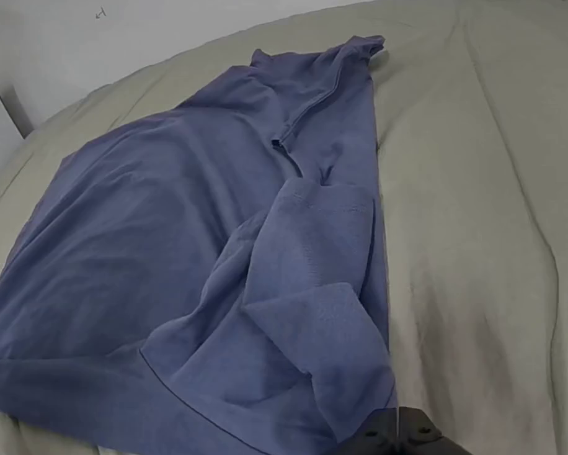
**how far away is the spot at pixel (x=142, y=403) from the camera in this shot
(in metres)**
0.202 m.

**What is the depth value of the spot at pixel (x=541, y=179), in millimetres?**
217 mm.

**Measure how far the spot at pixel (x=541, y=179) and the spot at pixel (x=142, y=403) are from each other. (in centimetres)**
32.5 cm.

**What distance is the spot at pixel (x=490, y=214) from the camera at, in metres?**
0.212 m.

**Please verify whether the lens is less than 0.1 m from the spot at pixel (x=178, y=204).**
No.

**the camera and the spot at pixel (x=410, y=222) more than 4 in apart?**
Yes.

